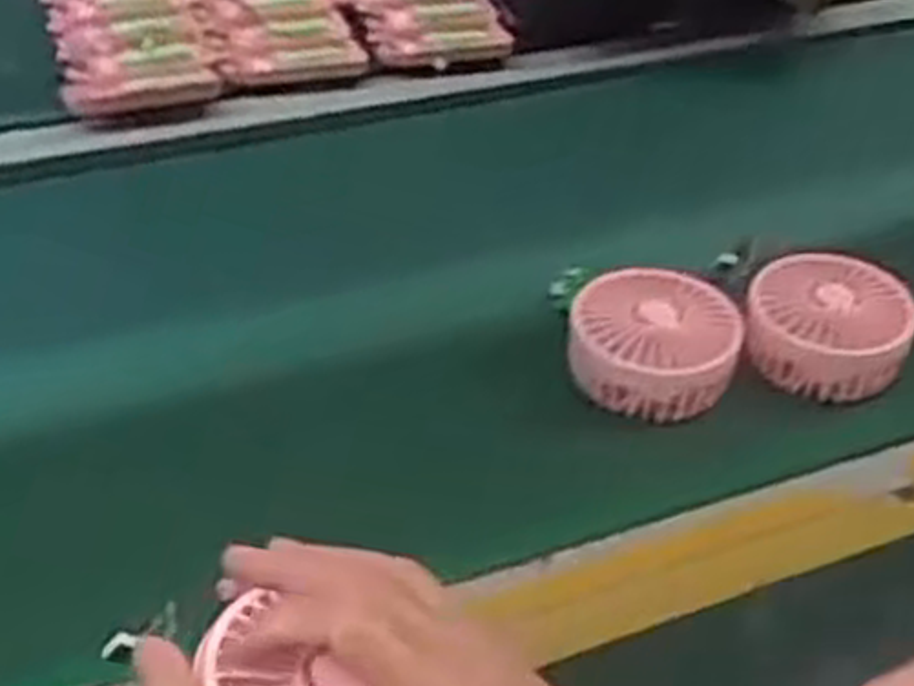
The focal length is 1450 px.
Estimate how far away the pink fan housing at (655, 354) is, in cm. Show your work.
Opposite edges: (566, 342), (744, 342)
Actual size: about 9.3 cm
Size in the image = 744 - 566 = 178 px
Distance = focal length * actual size / size in the image = 1450 * 9.3 / 178 = 75.8 cm
